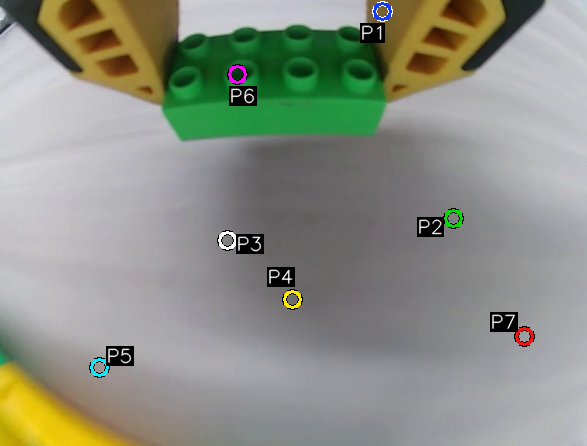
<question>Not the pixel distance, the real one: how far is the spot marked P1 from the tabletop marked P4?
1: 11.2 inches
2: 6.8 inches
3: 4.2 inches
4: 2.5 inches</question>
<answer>3</answer>
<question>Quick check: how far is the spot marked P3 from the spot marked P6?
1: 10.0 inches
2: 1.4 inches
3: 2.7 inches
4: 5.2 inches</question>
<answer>3</answer>
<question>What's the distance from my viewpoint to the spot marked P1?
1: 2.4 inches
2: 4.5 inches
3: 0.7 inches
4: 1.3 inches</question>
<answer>1</answer>
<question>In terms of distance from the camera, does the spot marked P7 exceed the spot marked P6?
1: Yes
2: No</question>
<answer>1</answer>
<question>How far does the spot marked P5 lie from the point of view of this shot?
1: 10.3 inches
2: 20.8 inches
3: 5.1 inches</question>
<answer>3</answer>
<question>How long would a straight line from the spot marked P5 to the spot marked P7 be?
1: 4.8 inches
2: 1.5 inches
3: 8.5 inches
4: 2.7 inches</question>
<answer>3</answer>
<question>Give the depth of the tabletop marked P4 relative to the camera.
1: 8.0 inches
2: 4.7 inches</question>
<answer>2</answer>
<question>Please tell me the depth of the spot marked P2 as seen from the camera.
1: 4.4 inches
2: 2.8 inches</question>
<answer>1</answer>
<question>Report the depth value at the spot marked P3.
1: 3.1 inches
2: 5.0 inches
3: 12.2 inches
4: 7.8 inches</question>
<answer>2</answer>
